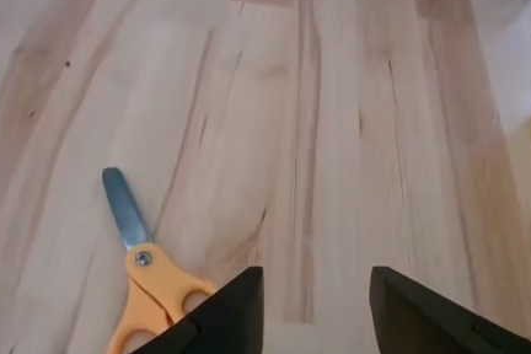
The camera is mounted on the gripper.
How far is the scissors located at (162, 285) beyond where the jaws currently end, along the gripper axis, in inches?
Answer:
around 2.3 inches
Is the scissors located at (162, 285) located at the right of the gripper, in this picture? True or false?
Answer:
false
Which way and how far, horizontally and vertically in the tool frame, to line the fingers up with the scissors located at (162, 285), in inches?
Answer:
2.5 inches to the left; 1.3 inches down
